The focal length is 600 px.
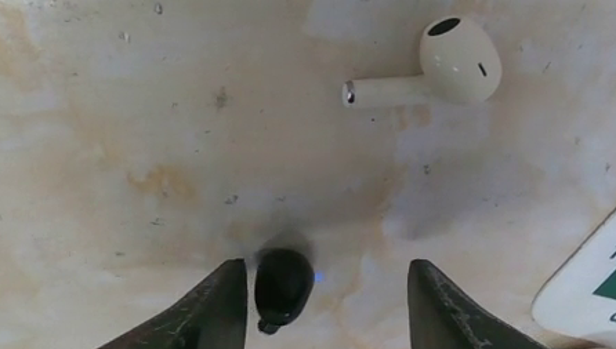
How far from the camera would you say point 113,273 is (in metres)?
0.15

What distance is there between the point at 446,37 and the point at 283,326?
98 mm

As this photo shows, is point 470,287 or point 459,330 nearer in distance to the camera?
point 459,330

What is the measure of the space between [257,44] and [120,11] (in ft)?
0.08

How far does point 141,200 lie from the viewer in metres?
0.14

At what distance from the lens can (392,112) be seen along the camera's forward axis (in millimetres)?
133

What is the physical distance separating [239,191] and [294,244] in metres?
0.02

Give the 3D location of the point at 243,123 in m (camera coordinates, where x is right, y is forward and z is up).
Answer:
(-0.014, 0.129, 0.011)

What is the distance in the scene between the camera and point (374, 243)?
0.16 meters

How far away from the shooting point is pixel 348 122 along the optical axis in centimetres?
13.2

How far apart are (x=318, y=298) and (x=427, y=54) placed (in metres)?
0.08

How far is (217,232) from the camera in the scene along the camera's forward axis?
0.480 ft

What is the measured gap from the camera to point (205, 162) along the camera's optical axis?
0.13m

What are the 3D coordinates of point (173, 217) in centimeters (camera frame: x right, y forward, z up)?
(-3.1, 14.2, -1.0)

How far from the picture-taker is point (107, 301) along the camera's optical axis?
0.15m

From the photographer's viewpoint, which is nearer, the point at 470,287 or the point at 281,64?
the point at 281,64

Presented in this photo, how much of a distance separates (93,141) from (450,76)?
0.07m

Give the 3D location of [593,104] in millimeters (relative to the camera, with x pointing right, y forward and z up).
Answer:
(68, 139, 17)

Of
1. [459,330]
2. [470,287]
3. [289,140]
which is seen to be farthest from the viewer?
[470,287]

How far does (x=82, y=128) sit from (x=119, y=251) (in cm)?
3.5

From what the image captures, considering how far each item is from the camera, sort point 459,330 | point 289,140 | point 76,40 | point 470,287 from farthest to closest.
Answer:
1. point 470,287
2. point 289,140
3. point 76,40
4. point 459,330

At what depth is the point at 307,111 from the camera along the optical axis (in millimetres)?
129
